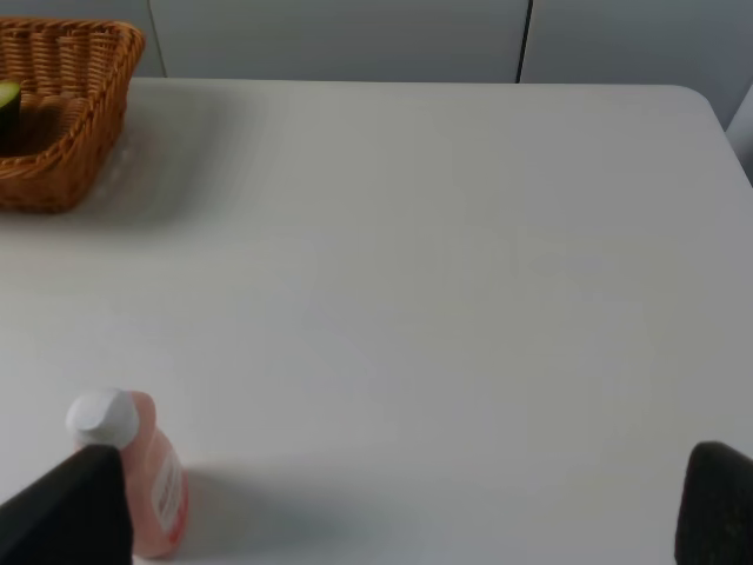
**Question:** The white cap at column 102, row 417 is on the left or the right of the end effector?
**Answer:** Hmm, left.

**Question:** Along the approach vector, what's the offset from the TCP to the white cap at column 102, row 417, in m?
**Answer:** Approximately 0.154 m.

